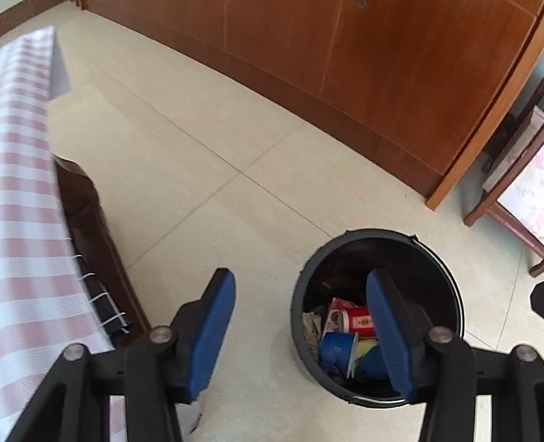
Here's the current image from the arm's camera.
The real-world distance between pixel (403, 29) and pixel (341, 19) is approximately 5.8 in.
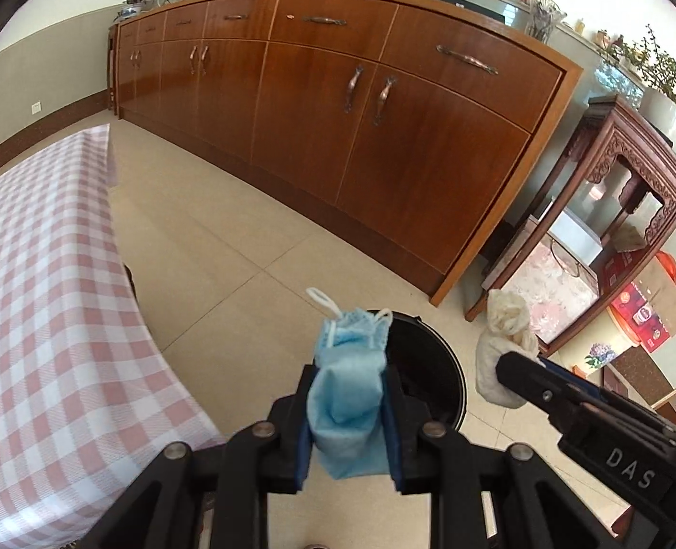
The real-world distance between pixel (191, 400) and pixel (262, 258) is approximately 27.7 in.
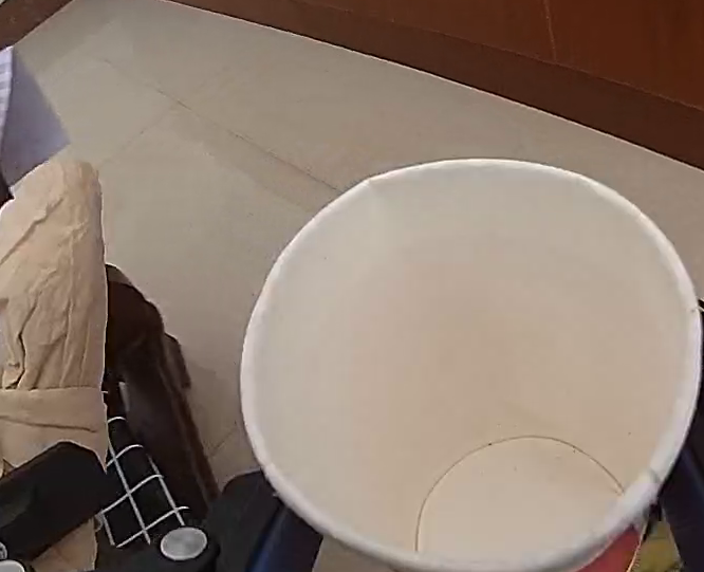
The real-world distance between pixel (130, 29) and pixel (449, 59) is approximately 49.9 in.
